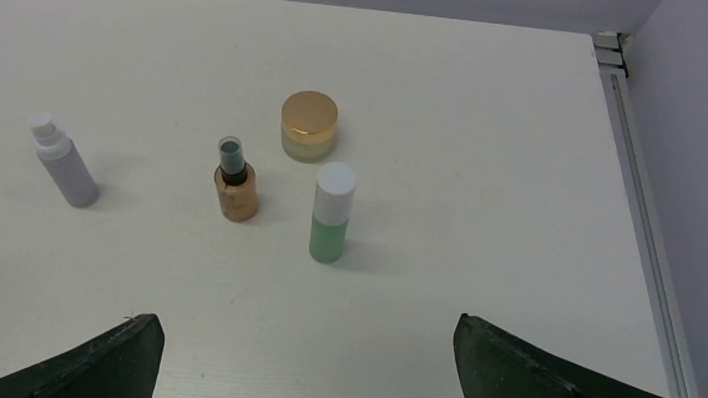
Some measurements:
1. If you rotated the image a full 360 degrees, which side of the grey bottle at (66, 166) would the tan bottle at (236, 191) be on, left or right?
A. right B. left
A
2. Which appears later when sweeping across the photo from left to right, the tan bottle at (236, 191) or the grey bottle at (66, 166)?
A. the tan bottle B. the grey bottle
A
